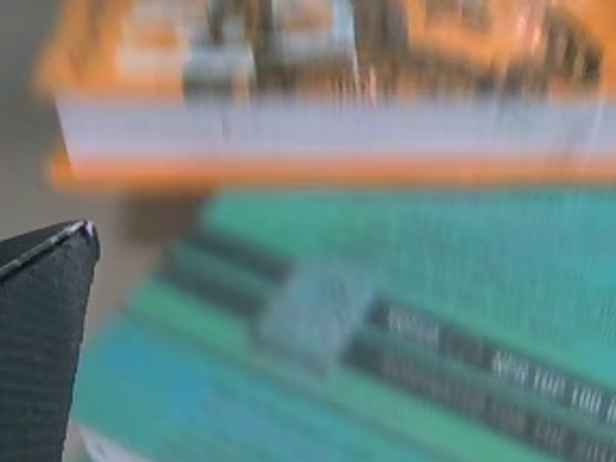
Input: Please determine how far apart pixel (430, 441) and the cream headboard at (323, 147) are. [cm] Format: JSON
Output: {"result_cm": null}
Input: Depth reading at pixel (525, 373), in cm? Format: JSON
Output: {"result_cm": 18.9}
Input: Which of pixel (5, 371) and the teal book at (497, 375) is the camera farther from? Format: JSON
Output: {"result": "teal book at (497, 375)"}
